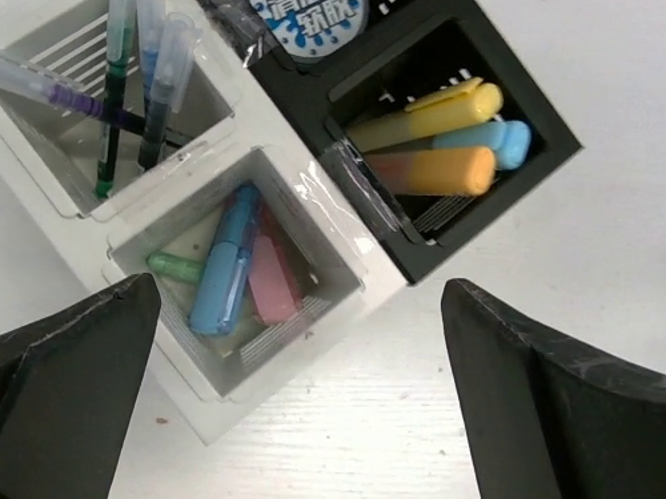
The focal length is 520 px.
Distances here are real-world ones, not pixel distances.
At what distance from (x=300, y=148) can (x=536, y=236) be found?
23.1 centimetres

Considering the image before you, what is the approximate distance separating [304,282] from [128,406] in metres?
0.192

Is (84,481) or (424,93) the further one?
(424,93)

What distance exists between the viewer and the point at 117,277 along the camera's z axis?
0.668 ft

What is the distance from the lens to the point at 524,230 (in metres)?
0.382

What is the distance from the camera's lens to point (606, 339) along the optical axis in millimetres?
390

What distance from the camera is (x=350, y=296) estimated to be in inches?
8.74

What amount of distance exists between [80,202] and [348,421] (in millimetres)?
222

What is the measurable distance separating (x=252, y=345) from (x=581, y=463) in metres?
0.218

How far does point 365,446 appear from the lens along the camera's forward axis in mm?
352

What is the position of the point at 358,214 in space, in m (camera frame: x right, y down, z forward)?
(0.011, -0.015, 0.227)

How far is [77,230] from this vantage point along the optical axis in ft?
0.662

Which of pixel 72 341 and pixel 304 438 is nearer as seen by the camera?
pixel 72 341

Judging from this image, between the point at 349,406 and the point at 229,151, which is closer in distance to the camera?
the point at 229,151

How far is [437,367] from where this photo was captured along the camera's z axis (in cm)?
36.4

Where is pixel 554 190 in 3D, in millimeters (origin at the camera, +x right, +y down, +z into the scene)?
(163, -43, 388)

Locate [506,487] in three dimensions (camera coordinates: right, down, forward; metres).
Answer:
(0.033, 0.045, 0.102)

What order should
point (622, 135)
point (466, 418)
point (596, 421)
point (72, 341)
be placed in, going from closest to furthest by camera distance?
1. point (596, 421)
2. point (72, 341)
3. point (466, 418)
4. point (622, 135)

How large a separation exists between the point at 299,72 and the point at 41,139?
131 mm

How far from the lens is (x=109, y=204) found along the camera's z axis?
0.671ft

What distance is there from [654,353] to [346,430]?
0.239 meters

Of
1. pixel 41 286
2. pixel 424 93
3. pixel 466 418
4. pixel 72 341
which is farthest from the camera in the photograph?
pixel 41 286

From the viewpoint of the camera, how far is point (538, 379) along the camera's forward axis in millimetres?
86
